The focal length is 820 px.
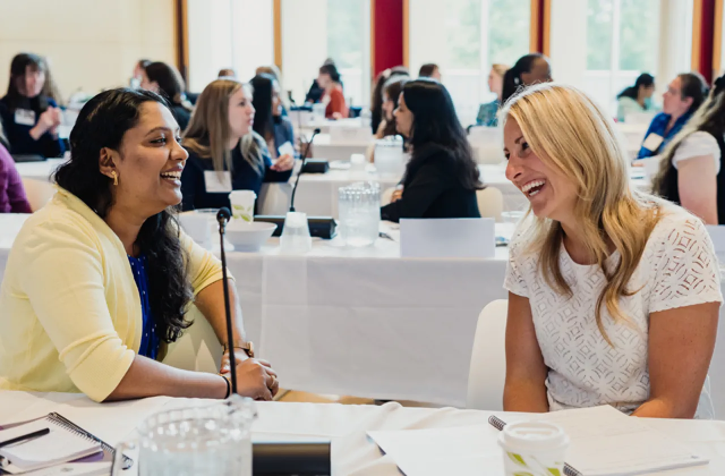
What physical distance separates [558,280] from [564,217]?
0.13m

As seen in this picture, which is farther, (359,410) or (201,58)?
(201,58)

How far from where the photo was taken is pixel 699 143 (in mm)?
2918

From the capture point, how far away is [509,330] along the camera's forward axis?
5.35 feet

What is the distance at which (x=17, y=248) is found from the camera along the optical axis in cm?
150

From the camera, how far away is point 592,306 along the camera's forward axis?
60.8 inches

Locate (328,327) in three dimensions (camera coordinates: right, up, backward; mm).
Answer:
(-113, -299, -2762)

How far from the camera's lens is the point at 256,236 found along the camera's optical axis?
2734 mm

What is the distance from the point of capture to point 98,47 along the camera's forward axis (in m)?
10.1

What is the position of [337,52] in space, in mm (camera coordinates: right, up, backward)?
(-353, 2651, -11805)

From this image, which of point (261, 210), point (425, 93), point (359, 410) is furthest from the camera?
point (261, 210)

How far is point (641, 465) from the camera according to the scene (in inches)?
43.3

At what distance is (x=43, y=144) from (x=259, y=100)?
1.70 meters

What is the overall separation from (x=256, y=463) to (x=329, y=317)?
1.70 m

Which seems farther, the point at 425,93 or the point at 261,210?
the point at 261,210

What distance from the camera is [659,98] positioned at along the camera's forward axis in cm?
1135

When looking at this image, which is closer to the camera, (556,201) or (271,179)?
(556,201)

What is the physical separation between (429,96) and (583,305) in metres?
1.87

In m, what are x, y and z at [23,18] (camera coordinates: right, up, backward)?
(-3.87, 2.51, -9.41)

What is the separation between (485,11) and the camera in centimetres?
1124

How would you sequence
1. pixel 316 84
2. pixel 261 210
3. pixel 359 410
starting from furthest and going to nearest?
pixel 316 84 → pixel 261 210 → pixel 359 410

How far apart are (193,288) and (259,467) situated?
85cm

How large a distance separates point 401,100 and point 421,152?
0.32 m
